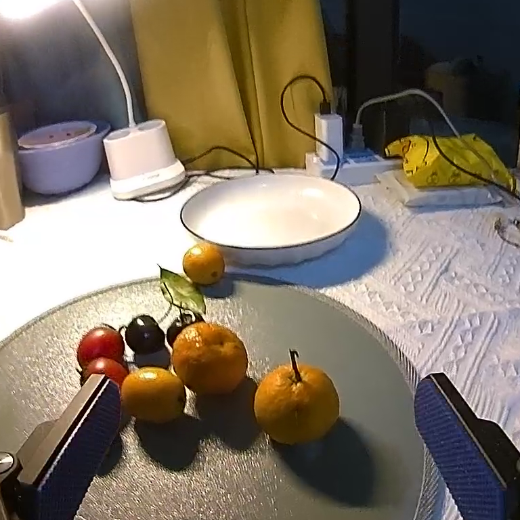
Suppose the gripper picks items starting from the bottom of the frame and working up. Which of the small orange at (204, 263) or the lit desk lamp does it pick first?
the small orange
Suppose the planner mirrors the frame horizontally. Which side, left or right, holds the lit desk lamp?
right
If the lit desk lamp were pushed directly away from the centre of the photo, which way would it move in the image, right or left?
left
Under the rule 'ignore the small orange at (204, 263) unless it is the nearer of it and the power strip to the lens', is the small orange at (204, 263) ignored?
no
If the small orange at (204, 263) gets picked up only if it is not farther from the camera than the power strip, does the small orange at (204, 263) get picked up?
yes
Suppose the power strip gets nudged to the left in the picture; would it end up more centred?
yes
